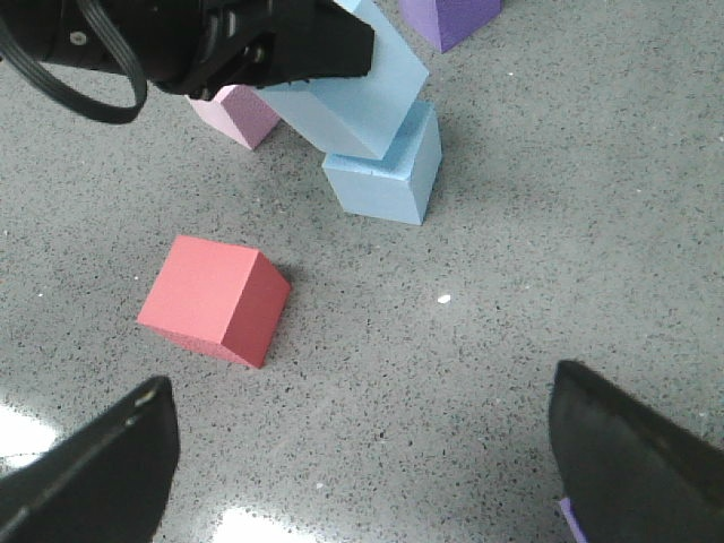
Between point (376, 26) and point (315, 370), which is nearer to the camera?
point (376, 26)

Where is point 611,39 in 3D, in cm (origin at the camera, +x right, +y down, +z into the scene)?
(19.2, -16.7, 42.7)

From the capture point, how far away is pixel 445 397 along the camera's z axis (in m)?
0.339

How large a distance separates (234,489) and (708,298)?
0.306 m

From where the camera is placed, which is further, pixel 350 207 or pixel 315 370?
pixel 350 207

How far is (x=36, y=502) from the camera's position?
7.1 cm

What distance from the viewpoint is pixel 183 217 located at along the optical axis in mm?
443

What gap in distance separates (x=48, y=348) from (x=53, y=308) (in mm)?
33

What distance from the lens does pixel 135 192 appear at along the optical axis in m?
0.465

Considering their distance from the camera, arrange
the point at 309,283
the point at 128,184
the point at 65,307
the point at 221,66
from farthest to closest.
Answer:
1. the point at 128,184
2. the point at 65,307
3. the point at 309,283
4. the point at 221,66

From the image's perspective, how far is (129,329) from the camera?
410 mm

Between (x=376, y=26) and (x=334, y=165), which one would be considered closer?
(x=376, y=26)

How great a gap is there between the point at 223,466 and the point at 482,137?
28.9 cm

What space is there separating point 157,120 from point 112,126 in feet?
0.147

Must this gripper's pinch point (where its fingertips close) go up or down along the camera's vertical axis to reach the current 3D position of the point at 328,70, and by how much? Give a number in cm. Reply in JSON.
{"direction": "up", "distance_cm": 12.0}

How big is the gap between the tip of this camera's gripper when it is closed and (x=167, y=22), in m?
0.184

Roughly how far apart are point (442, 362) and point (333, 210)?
14.0 cm

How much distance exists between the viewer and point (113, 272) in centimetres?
43.5

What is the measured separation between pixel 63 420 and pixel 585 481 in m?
0.386

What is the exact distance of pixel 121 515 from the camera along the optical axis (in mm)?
90

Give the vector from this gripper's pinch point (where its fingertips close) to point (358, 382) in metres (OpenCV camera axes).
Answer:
(-0.003, 0.047, 0.238)

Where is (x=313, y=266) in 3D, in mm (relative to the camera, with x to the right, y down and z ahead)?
(-32, 6, 398)

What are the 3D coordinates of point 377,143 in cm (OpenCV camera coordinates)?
(1.1, -6.5, 31.3)

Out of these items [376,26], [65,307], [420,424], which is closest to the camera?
[376,26]

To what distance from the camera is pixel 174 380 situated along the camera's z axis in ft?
1.260

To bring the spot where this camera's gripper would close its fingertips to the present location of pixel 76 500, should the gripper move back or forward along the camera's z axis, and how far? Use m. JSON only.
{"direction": "back", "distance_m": 0.040}

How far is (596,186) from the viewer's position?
0.377m
